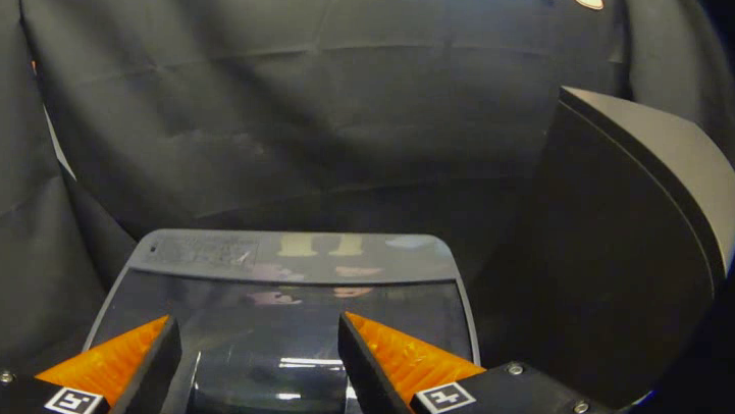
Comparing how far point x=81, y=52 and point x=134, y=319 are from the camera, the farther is point x=81, y=52.
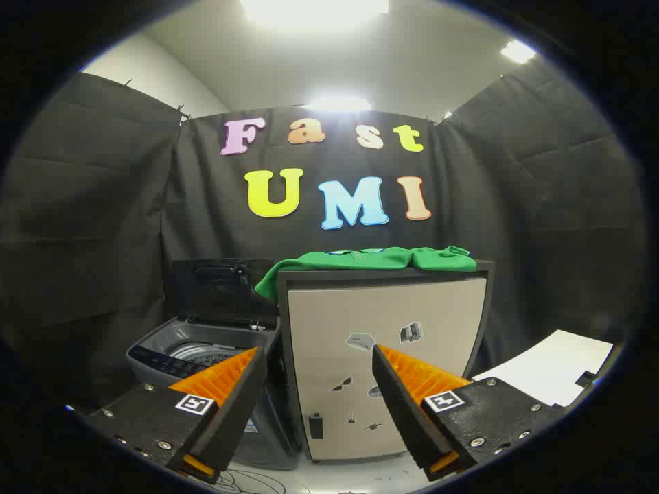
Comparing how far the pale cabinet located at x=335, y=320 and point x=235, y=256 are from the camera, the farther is point x=235, y=256.
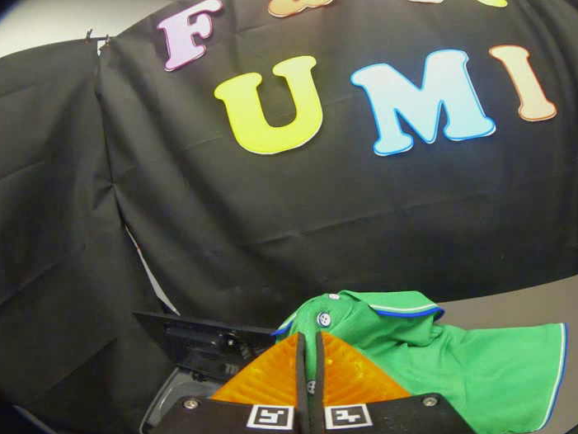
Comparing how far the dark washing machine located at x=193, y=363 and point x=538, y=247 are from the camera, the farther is point x=538, y=247.
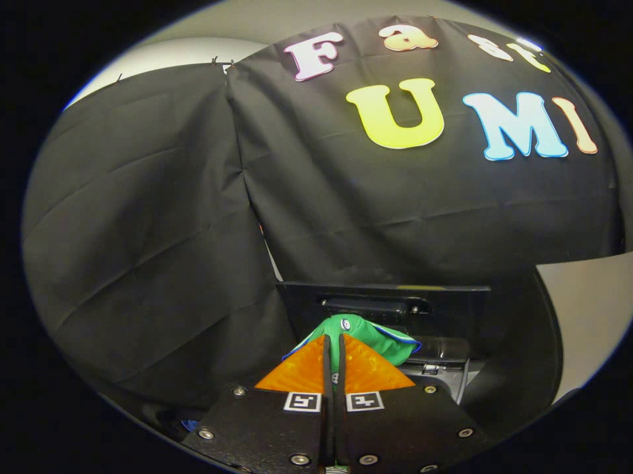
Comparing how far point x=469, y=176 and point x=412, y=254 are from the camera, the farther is point x=412, y=254.
